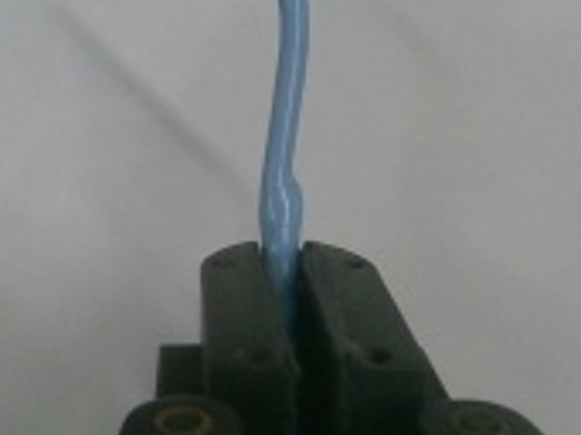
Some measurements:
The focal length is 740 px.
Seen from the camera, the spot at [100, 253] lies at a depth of 0.149 m.
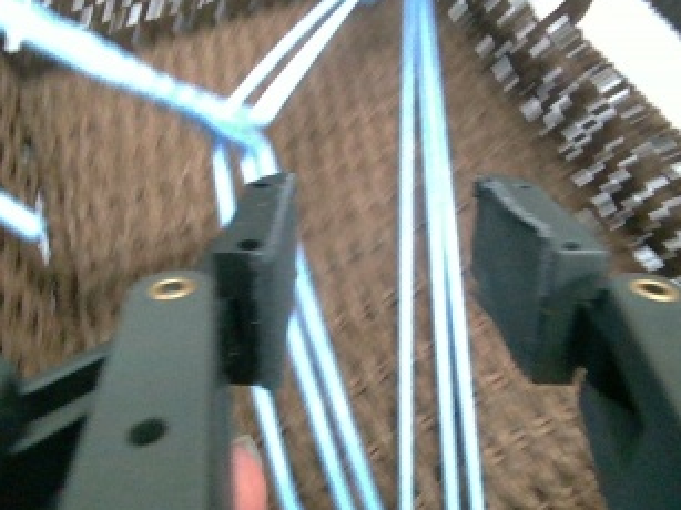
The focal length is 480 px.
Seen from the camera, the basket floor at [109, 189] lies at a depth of 0.234 m.
